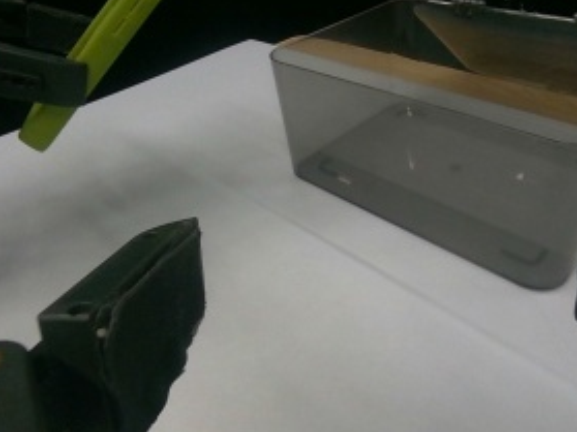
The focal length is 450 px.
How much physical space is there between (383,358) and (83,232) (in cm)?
25.0

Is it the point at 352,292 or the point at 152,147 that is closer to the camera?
the point at 352,292

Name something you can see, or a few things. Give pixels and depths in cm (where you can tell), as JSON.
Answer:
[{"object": "smoky clear plastic box", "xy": [484, 147]}, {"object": "case", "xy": [98, 50], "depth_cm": 24.0}]

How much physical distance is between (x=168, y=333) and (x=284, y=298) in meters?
0.198

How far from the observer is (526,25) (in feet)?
1.085

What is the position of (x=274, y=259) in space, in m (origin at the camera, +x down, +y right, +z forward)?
(0.029, -0.009, 0.302)

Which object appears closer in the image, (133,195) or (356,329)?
(356,329)

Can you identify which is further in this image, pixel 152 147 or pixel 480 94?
pixel 152 147

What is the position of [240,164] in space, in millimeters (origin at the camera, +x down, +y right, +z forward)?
(-45, -40, 403)

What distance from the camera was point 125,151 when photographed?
0.455 meters

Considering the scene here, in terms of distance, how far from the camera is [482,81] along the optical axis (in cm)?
40.0

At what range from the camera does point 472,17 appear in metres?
0.359

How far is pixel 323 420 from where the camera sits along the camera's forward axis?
0.212 meters

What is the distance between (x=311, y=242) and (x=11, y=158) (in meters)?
0.343

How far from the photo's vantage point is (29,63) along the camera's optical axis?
8.95 inches

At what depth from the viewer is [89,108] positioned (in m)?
0.553

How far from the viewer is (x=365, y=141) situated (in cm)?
28.4

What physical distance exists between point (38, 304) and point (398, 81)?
35.4 cm
